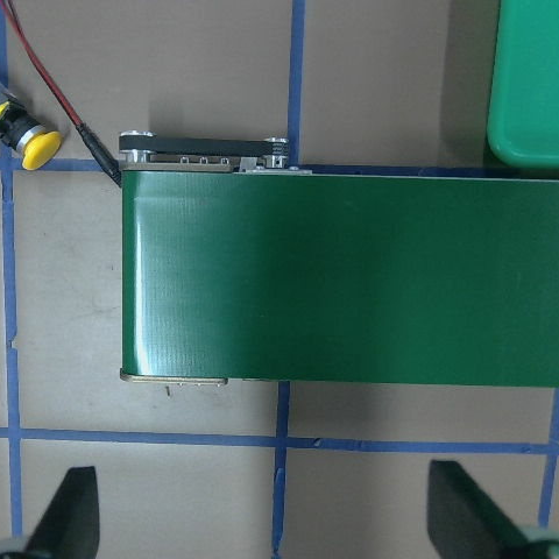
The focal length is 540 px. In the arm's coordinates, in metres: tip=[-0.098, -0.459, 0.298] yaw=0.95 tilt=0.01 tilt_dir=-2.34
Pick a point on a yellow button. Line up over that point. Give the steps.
Yellow button: at (15, 124)
Going straight down, the gripper lands at: (240, 325)
Offset right in the image ≈ -0.169 m
Offset up in the image ≈ 0.153 m
Image right, in the arm's axes = (cos(yaw), sin(yaw)) = (cos(0.95), sin(0.95)) = (0.582, 0.813)
Image up, in the arm's axes = (-sin(yaw), cos(yaw)) = (-0.813, 0.582)
Move = offset right * image right + offset up * image up = -0.169 * (0.582, 0.813) + 0.153 * (-0.813, 0.582) = (-0.223, -0.048) m
Target = tip + move = (-0.098, -0.459) + (-0.223, -0.048) = (-0.321, -0.507) m
Length of the move = sqrt((-0.223)^2 + (-0.048)^2) = 0.228 m
Lined up already (within 0.02 m)? 0.228 >= 0.02, so no
